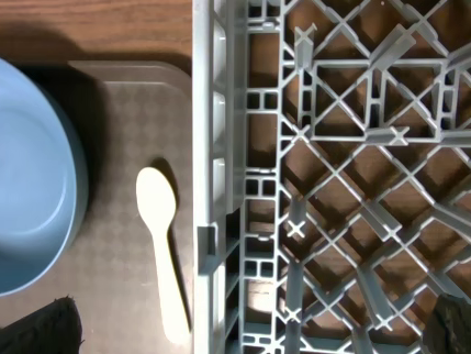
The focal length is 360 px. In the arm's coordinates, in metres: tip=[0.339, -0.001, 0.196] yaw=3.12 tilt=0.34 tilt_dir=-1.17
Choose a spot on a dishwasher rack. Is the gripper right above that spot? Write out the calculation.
Dishwasher rack: at (394, 164)
Going straight down, the gripper lands at: (283, 211)
Offset right in the picture ≈ 0.081 m
Offset up in the picture ≈ 0.039 m
Picture right, in the arm's axes = (cos(yaw), sin(yaw)) = (cos(3.12), sin(3.12)) = (-1.000, 0.022)
Picture up, in the arm's axes = (-sin(yaw), cos(yaw)) = (-0.022, -1.000)
Move = offset right × picture right + offset up × picture up = 0.081 × (-1.000, 0.022) + 0.039 × (-0.022, -1.000) = (-0.082, -0.037) m
New position = tip + move = (0.339, -0.001) + (-0.082, -0.037) = (0.257, -0.038) m
Length of the move = √((-0.082)² + (-0.037)²) = 0.090 m
Lined up (within 0.02 m)? 0.090 ≥ 0.02, so no
